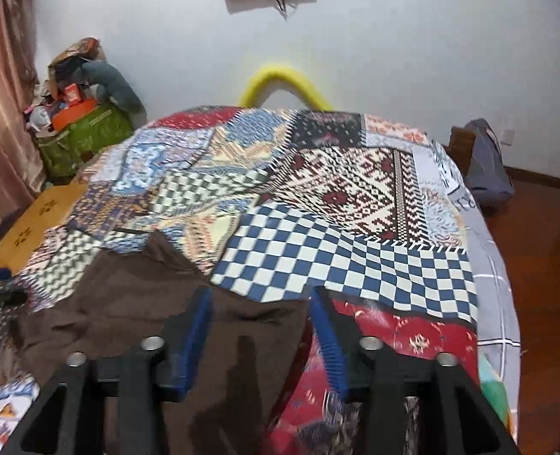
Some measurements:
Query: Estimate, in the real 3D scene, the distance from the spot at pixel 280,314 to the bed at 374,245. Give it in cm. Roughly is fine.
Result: 14 cm
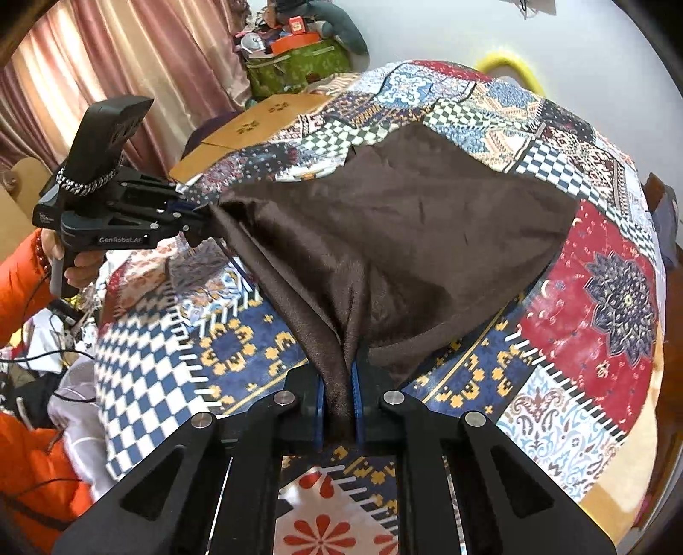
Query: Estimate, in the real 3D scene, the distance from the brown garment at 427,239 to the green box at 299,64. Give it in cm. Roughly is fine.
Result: 151 cm
